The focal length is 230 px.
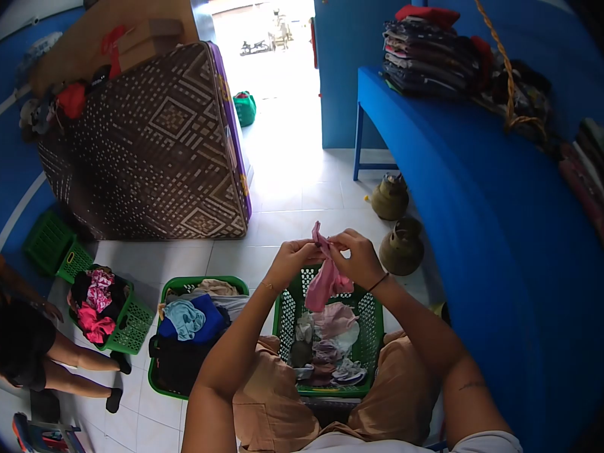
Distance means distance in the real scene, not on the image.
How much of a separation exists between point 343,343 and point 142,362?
1.133 m

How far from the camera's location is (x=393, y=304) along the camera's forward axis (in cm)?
35.7

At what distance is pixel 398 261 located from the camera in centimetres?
109.6

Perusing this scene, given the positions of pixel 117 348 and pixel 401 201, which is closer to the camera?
pixel 117 348

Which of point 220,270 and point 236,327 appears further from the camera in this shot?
point 220,270

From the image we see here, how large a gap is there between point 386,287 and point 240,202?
106.9 centimetres

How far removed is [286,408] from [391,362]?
0.712ft

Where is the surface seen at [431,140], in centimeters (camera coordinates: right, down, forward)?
(35.8, -23.2, 53.5)

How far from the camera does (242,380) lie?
0.312 m

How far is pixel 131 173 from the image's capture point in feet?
3.712

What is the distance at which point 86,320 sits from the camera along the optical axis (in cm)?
69.9

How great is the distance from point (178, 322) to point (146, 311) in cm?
58.5

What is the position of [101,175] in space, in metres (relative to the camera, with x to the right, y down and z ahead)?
(-1.372, -0.356, 1.128)

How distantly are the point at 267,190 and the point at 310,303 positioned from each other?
1270mm

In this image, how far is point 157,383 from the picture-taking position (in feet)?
2.087

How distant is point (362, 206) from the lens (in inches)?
61.81

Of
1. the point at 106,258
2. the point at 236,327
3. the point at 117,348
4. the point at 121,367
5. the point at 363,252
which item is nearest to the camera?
the point at 236,327

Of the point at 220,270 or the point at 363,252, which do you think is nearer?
the point at 363,252

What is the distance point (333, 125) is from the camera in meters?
1.722

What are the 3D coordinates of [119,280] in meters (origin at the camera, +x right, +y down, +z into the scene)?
(-0.979, 0.291, 0.944)

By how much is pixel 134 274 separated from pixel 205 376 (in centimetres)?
150.2

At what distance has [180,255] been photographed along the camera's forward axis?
1428 millimetres

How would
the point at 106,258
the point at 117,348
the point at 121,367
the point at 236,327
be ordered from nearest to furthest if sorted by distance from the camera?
the point at 236,327, the point at 117,348, the point at 121,367, the point at 106,258
